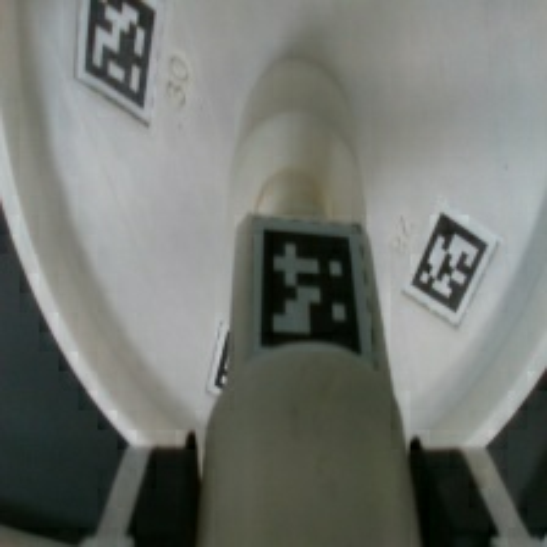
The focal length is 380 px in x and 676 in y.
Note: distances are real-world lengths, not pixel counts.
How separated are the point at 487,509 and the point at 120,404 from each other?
0.12 meters

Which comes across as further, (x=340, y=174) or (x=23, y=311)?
(x=23, y=311)

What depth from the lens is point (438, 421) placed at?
148mm

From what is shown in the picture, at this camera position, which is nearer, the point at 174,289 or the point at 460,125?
the point at 460,125

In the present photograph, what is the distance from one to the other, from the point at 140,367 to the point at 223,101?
6.7 centimetres

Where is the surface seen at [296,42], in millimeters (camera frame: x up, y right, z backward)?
(37, 6, -112)

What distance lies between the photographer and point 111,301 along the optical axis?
5.54 inches

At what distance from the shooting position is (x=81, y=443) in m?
0.20

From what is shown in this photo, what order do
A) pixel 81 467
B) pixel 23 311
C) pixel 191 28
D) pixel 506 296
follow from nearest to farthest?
pixel 191 28
pixel 506 296
pixel 23 311
pixel 81 467

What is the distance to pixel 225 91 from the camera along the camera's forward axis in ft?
0.39

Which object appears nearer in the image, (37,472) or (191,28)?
(191,28)

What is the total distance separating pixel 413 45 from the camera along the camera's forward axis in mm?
110

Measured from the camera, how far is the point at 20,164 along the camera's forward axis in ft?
0.39

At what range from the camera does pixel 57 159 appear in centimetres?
12.7

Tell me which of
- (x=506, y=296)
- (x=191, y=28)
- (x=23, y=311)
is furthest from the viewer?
(x=23, y=311)

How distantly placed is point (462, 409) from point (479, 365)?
0.036 ft

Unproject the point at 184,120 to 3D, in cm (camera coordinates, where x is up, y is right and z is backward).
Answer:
(2.6, -2.9, -12.1)

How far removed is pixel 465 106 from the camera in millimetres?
114

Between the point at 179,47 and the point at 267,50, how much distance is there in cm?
2.6

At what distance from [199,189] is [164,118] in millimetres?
16

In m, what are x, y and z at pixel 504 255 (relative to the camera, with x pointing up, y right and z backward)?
(0.003, 0.076, -0.129)

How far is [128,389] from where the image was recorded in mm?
142

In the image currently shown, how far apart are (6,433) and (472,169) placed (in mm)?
228
